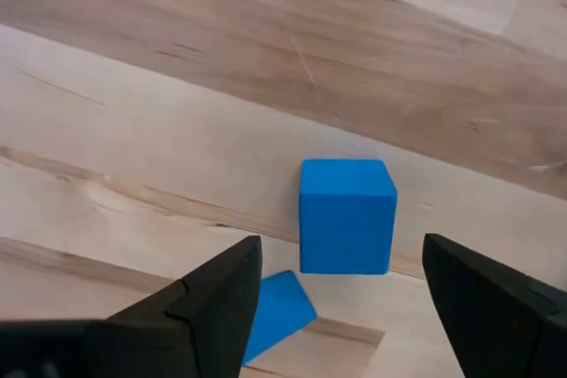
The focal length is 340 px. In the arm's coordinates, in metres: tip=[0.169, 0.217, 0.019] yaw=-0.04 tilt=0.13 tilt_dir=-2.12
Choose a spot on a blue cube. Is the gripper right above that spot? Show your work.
Blue cube: pixel (347, 214)
Going straight down, the gripper lands at: (347, 248)
Gap right in the picture ~ -0.001 m
Gap up in the picture ~ 0.013 m
Picture right, in the arm's axes = (cos(yaw), sin(yaw)) = (cos(-0.04), sin(-0.04)) = (0.999, -0.040)
Picture up, in the arm's axes = (-sin(yaw), cos(yaw)) = (0.040, 0.999)
Move = gap right * picture right + gap up * picture up = -0.001 * (0.999, -0.040) + 0.013 * (0.040, 0.999) = (0.000, 0.013) m
New position = tip + move = (0.169, 0.217) + (0.000, 0.013) = (0.169, 0.230) m
Distance to move = sqrt(0.000**2 + 0.013**2) = 0.013 m
Lined up (within 0.02 m)? 0.013 < 0.02, so yes
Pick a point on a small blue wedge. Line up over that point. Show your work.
Small blue wedge: pixel (277, 308)
Going straight down, the gripper lands at: (347, 248)
Gap right in the picture ~ -0.027 m
Gap up in the picture ~ -0.049 m
Picture right, in the arm's axes = (cos(yaw), sin(yaw)) = (cos(-0.04), sin(-0.04)) = (0.999, -0.040)
Picture up, in the arm's axes = (-sin(yaw), cos(yaw)) = (0.040, 0.999)
Move = gap right * picture right + gap up * picture up = -0.027 * (0.999, -0.040) + (-0.049) * (0.040, 0.999) = (-0.029, -0.048) m
New position = tip + move = (0.169, 0.217) + (-0.029, -0.048) = (0.140, 0.169) m
Distance to move = sqrt((-0.029)**2 + (-0.048)**2) = 0.056 m
Lined up already (within 0.02 m)? 0.056 >= 0.02, so no
